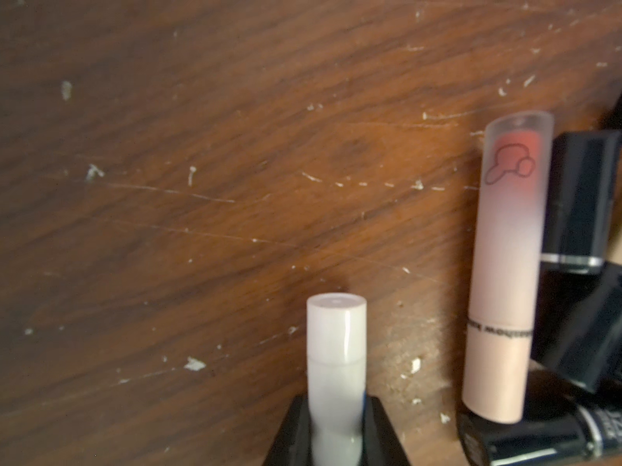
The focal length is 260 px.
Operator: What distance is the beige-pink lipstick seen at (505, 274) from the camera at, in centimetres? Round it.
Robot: The distance between the lens and the beige-pink lipstick seen at (505, 274) is 8 centimetres.
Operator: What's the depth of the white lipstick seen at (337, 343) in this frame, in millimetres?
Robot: Relative to the camera, the white lipstick seen at (337, 343) sits at a depth of 74 millimetres.
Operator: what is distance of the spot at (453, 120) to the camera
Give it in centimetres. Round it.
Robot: Along the camera's viewing axis, the spot at (453, 120) is 9 centimetres out.
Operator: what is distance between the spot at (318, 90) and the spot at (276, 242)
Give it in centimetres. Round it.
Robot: Straight-line distance, the spot at (318, 90) to the spot at (276, 242): 5 centimetres.
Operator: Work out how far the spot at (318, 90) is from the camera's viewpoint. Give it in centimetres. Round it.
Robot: Looking through the camera, the spot at (318, 90) is about 9 centimetres away.
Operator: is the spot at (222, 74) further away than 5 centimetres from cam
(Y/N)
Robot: Y
